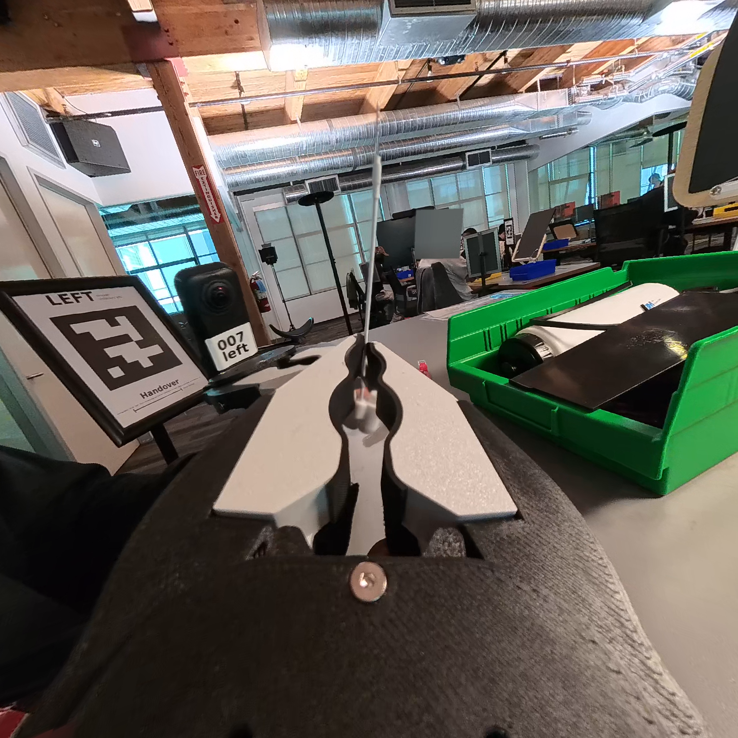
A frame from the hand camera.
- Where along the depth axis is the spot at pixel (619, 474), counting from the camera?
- approximately 0.210 metres
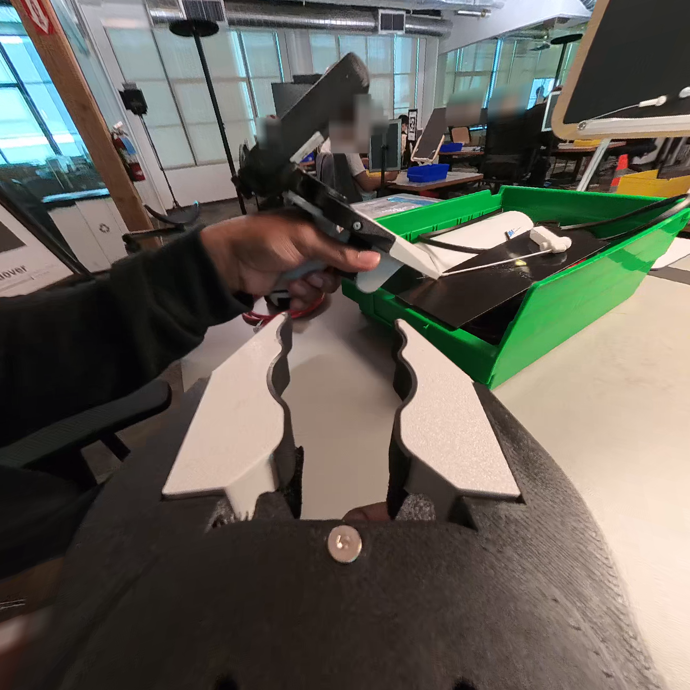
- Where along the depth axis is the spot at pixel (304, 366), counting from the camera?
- approximately 0.291 metres
